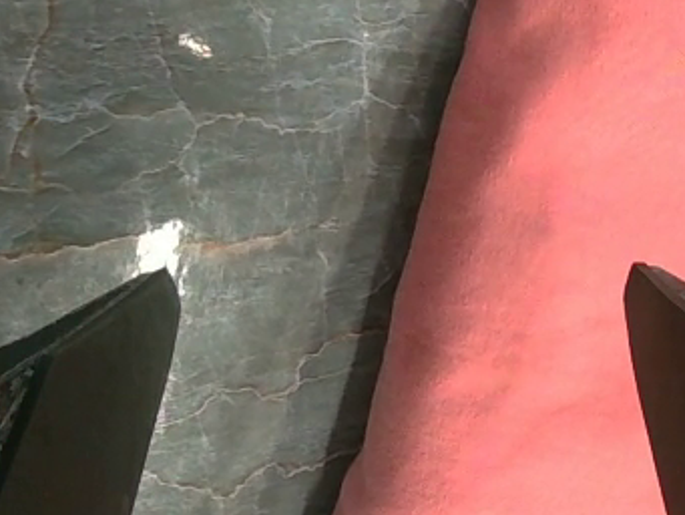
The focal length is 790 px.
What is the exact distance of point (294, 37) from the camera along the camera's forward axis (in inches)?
6.66

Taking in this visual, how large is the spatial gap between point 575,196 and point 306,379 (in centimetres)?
8.1

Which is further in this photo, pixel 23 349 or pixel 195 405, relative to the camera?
pixel 195 405

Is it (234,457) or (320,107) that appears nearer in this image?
(320,107)

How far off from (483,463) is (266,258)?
2.80 inches

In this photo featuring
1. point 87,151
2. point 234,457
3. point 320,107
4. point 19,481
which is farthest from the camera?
point 234,457

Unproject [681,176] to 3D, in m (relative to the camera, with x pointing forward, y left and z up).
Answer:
(0.197, -0.088, 0.021)

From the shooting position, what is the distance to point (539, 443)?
197 mm

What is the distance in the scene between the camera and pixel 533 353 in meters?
0.189

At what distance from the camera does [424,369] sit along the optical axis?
7.21 inches

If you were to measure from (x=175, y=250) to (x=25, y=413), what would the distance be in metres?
0.081

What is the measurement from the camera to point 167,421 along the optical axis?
0.190m

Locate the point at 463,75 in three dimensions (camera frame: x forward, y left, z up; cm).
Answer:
(18.3, -2.9, 4.3)

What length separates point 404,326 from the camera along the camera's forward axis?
0.189m

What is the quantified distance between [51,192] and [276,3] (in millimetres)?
59

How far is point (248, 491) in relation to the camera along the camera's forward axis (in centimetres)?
20.9

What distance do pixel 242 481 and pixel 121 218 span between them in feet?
0.258

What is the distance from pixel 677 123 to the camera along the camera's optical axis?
18.9cm

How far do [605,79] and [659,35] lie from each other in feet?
0.057

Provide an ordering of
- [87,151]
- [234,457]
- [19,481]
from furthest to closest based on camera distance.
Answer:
[234,457] → [87,151] → [19,481]

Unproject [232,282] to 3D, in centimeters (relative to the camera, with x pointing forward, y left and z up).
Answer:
(18.4, 2.5, -0.5)

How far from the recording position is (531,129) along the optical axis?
6.88 inches

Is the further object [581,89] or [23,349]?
[581,89]
